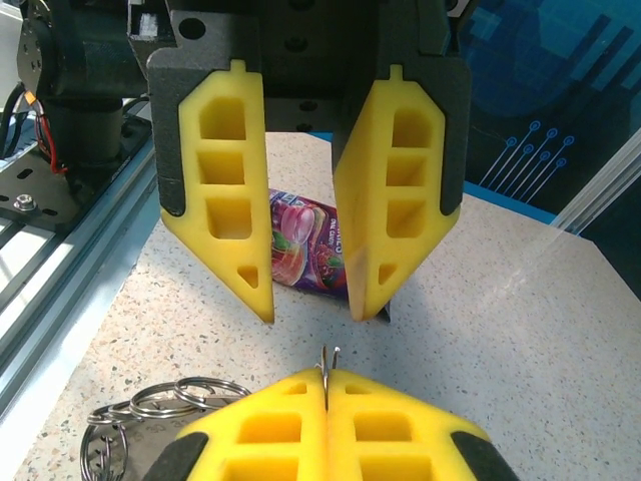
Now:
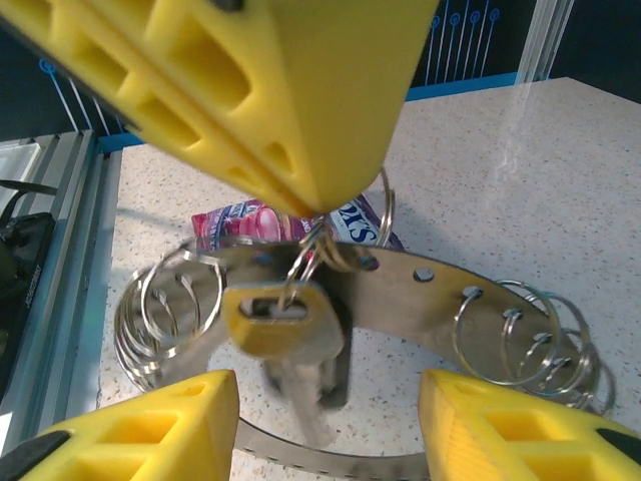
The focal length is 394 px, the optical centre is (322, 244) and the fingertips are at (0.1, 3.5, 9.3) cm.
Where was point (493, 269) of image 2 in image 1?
[445, 343]
